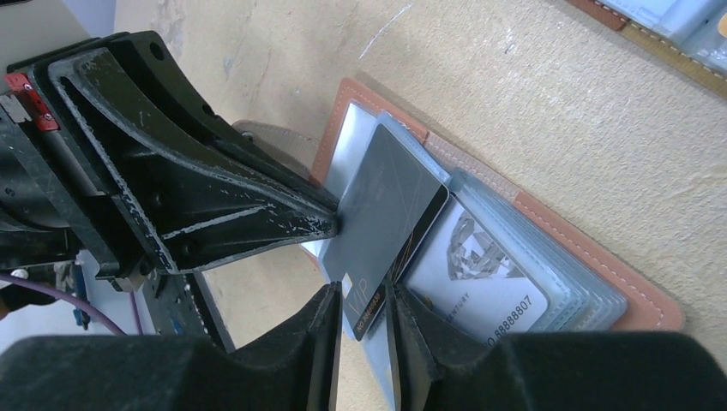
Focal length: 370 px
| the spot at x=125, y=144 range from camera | 15 cm |
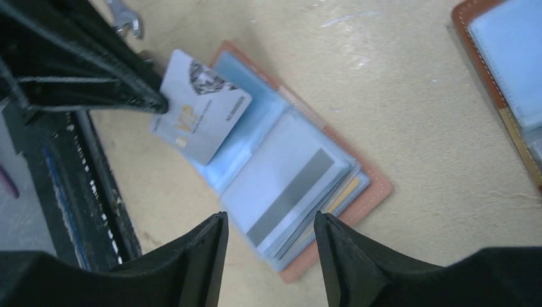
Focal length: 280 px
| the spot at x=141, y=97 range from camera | 18 cm |
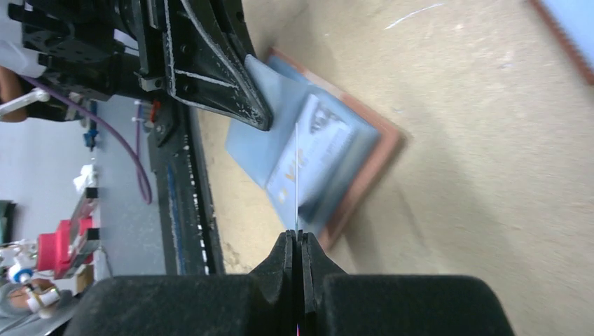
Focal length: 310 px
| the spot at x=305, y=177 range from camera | 21 cm |
